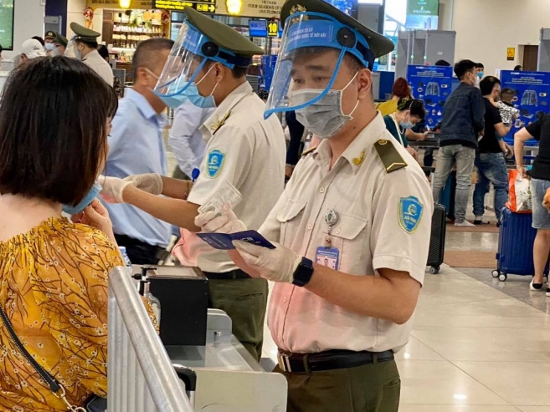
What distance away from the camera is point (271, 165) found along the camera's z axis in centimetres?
337

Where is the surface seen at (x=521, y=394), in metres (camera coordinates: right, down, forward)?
(1.35, 1.03, 5.75)

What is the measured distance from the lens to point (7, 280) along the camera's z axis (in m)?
1.82

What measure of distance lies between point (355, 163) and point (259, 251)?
36cm

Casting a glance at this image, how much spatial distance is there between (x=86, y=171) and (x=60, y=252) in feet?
0.56

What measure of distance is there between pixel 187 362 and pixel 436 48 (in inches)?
711

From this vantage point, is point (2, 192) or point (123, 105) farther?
point (123, 105)

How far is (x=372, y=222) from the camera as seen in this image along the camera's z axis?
7.66 ft

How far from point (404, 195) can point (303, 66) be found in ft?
1.39

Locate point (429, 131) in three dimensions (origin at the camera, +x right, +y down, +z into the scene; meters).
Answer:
(1.90, -0.91, 12.84)

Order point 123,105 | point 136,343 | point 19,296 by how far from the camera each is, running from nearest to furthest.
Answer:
point 136,343
point 19,296
point 123,105

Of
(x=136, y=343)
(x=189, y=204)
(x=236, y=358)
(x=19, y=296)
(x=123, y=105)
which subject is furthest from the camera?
(x=123, y=105)

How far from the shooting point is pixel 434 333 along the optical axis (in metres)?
7.01

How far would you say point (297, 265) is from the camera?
2188mm

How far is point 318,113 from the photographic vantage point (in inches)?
95.4

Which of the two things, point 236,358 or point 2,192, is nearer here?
point 2,192

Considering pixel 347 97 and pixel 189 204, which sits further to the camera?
pixel 189 204

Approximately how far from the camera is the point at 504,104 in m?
13.2

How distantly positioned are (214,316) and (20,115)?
87 cm

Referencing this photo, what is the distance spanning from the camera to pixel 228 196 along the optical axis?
3.19 meters

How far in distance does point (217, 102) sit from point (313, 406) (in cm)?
141

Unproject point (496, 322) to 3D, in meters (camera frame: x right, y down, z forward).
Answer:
(1.57, 0.83, 7.44)

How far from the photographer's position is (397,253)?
7.38 feet
